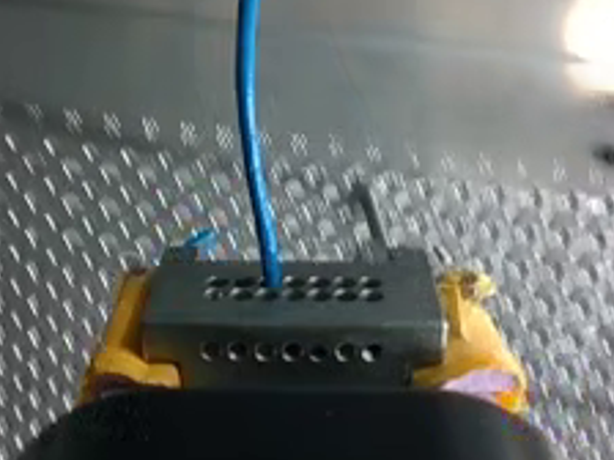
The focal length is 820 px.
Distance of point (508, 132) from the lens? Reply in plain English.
It's 17.3 inches away.
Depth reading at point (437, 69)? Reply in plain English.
That's 16.9 inches.
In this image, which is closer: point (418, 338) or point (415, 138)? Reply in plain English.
point (418, 338)
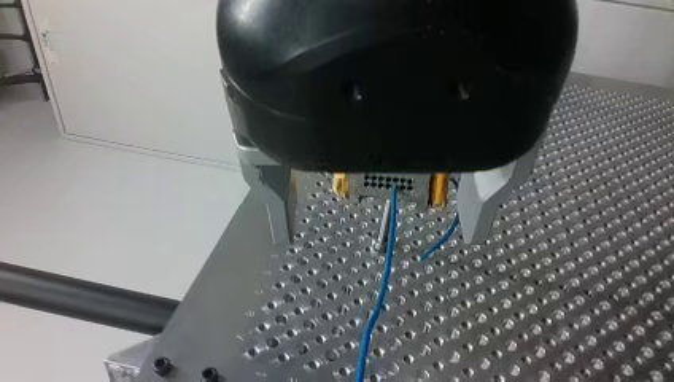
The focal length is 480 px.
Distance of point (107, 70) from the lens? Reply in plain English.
It's 59.5 inches away.
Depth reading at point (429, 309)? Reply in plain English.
That's 14.4 inches.
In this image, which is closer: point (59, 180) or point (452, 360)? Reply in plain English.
point (452, 360)
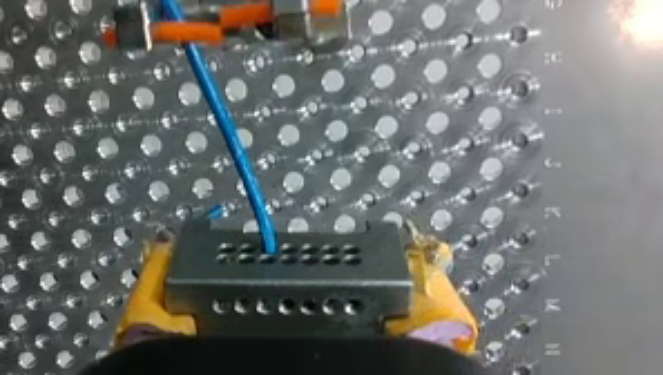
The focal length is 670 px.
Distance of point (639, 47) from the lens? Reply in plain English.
It's 10.3 inches away.
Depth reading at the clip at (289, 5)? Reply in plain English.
That's 4.2 inches.
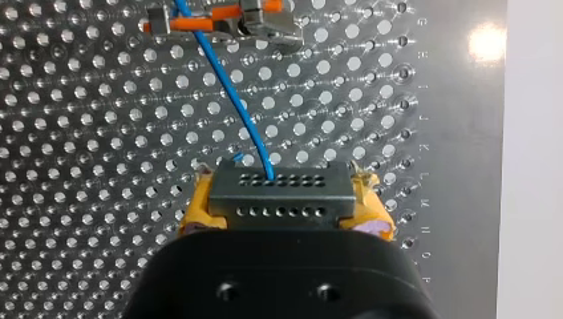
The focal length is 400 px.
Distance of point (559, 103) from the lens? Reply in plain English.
It's 10.3 inches away.
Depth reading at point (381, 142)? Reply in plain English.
That's 11.0 inches.
